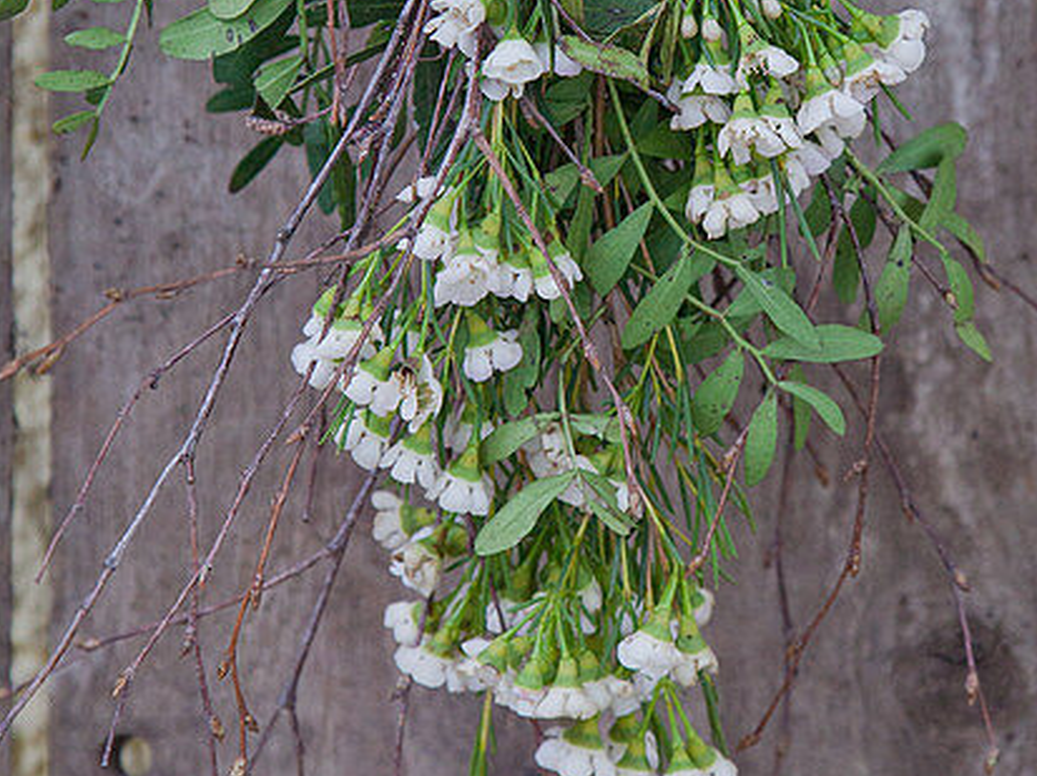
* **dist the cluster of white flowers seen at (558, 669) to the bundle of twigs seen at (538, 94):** 4.3 inches
